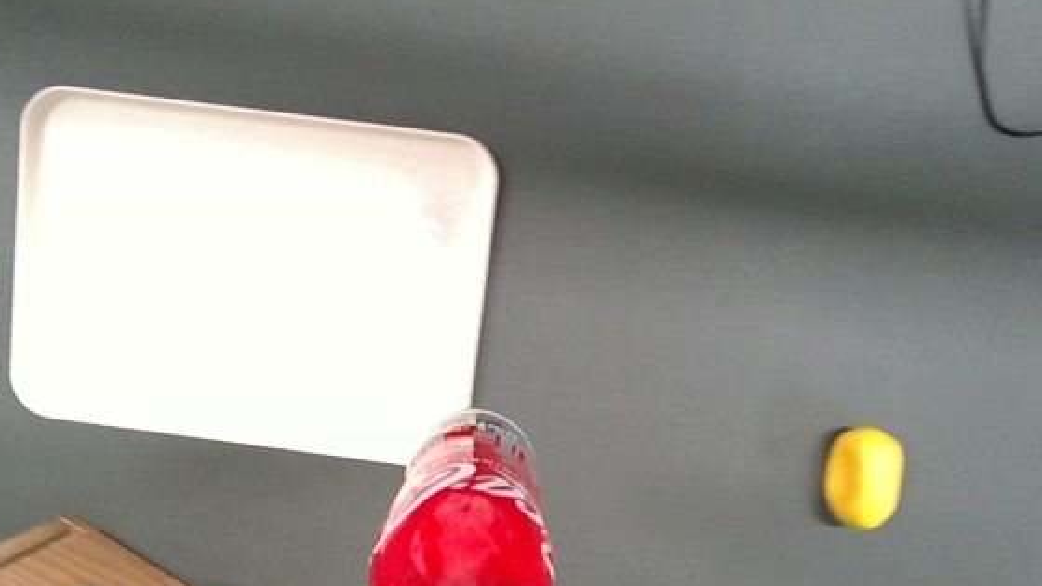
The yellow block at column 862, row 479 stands 0.04 metres high.
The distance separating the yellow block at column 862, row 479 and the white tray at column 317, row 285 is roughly 0.46 metres.
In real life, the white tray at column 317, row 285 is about 0.38 metres long.
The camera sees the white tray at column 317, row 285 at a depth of 0.58 metres.
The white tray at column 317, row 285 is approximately 0.27 metres in width.
